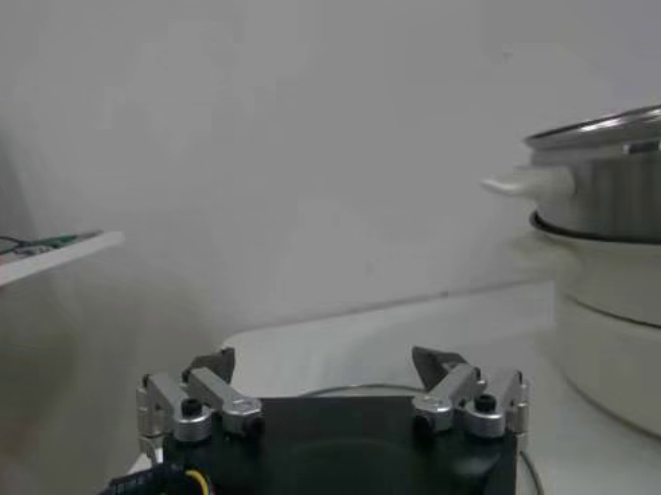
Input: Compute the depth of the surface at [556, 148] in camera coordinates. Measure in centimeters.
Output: 33.6
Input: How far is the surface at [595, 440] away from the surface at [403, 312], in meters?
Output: 0.343
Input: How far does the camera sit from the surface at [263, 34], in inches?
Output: 25.0
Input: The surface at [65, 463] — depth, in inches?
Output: 32.9
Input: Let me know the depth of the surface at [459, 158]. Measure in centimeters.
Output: 64.8
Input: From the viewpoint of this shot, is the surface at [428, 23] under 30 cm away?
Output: no
